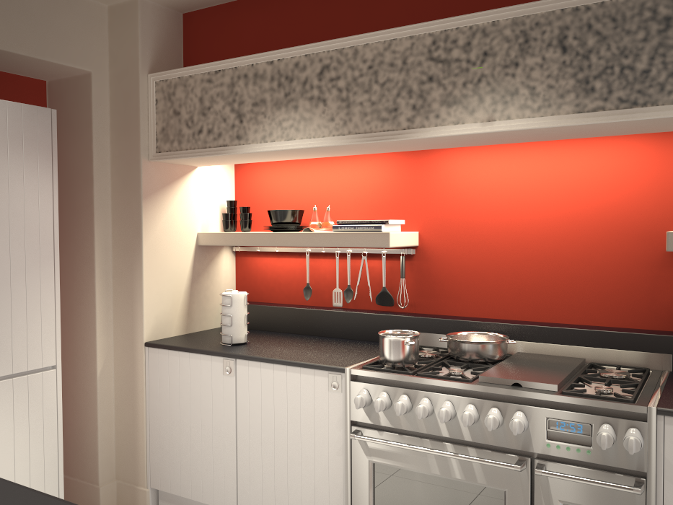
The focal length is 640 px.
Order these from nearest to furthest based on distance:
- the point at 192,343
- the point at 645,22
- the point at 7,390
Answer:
1. the point at 645,22
2. the point at 7,390
3. the point at 192,343

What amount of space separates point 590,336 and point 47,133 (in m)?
2.83

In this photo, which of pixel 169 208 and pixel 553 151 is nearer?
pixel 553 151

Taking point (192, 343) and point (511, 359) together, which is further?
point (192, 343)

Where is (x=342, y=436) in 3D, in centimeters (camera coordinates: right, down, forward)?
(3, 88, 305)

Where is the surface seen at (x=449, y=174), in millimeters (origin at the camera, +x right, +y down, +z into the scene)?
(634, -439, 3590)

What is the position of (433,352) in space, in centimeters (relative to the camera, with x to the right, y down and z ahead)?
(51, 52, 337)

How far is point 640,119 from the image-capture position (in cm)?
240

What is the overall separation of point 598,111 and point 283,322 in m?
2.29

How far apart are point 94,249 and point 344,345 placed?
1.57 metres

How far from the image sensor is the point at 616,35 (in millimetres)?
2434

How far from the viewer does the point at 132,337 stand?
3.77 meters

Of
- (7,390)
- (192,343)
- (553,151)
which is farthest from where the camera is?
(192,343)

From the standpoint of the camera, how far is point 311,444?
3.14 m

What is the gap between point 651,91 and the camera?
2.38 m

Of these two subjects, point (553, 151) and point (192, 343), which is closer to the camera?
point (553, 151)

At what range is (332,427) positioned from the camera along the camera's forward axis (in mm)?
3075

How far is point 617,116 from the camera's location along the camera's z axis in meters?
2.43

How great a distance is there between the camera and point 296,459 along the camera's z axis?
3.19 metres

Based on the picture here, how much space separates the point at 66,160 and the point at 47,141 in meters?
0.76

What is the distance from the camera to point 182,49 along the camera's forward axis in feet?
12.9

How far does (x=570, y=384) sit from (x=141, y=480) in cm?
253

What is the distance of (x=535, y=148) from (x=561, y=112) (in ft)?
2.66
